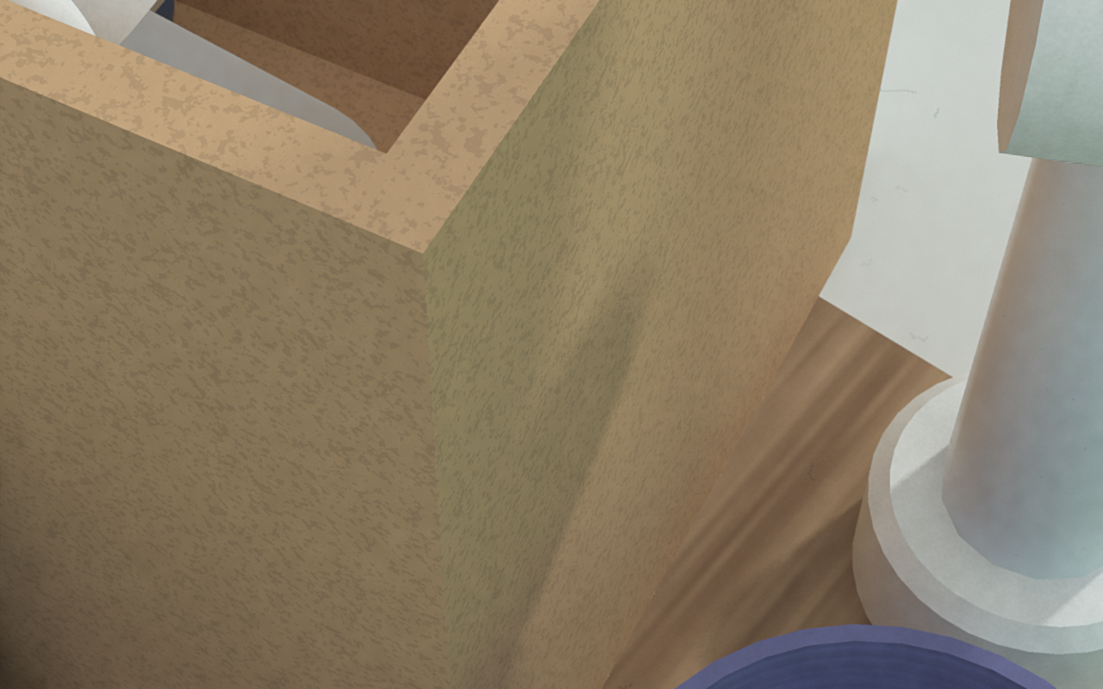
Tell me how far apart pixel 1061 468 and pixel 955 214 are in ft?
0.474

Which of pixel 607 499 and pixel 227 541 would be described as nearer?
pixel 227 541

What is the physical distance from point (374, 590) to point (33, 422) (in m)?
0.062

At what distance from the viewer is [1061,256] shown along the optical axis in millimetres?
368

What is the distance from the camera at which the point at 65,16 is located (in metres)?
0.312

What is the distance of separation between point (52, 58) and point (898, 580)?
0.236 m

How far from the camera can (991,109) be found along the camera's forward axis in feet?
1.846

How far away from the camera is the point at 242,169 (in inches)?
10.27

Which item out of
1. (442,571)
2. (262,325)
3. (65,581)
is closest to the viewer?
(262,325)

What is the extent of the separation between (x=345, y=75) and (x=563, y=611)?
0.209 meters

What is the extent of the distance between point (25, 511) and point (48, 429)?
36 millimetres

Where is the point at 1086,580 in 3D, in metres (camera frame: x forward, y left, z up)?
(0.441, -0.108, -0.048)

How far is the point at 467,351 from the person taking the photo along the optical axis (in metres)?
0.284

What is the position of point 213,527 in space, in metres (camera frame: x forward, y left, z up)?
(0.341, 0.053, -0.029)

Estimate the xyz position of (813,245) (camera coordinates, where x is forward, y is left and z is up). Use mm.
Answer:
(491, -59, 22)

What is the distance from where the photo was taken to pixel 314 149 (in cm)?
26.3

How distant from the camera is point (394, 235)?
255 millimetres

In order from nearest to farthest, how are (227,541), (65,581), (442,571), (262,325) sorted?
1. (262,325)
2. (442,571)
3. (227,541)
4. (65,581)

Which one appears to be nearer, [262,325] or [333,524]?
[262,325]

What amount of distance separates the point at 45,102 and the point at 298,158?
3.4 centimetres

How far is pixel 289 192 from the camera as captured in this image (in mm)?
259

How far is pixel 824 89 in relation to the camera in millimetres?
434

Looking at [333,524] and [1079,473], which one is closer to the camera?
[333,524]
